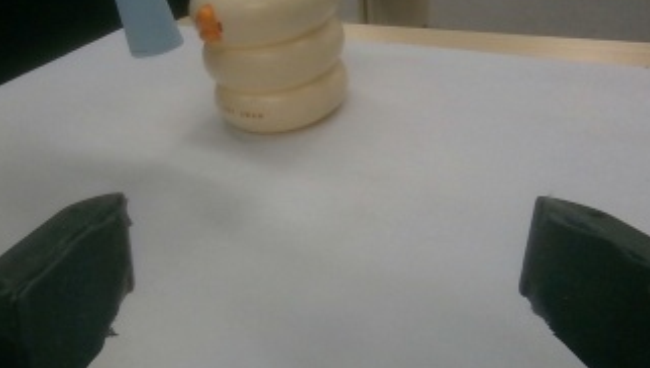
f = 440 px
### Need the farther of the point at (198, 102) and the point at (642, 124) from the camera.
the point at (198, 102)

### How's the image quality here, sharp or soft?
Soft and a bit grainy

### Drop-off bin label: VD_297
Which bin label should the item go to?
VD_297

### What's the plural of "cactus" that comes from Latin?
Cacti

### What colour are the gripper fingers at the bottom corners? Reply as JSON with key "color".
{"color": "dark green"}

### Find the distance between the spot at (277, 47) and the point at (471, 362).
0.205 metres

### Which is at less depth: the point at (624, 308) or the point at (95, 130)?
the point at (624, 308)

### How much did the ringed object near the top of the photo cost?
The photo doesn't show what it cost, so I can't tell.

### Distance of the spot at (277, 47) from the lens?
0.276 metres

